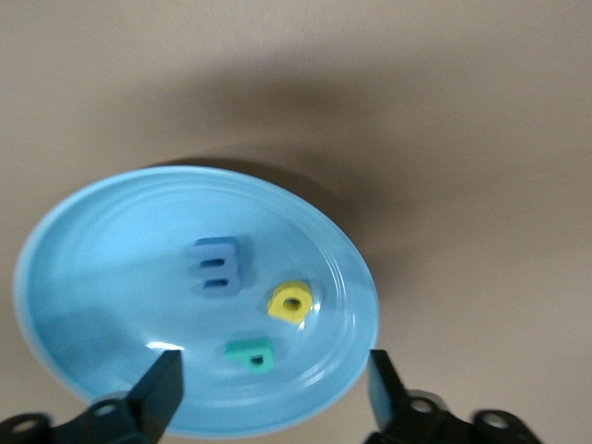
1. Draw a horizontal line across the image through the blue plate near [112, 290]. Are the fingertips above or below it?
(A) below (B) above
(A)
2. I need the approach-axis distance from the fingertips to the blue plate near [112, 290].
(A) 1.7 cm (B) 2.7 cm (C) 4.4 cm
(C)
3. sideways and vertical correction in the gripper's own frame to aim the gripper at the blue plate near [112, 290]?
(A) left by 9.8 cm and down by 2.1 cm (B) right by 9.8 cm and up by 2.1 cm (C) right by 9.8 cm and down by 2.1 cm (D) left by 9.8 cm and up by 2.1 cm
(D)
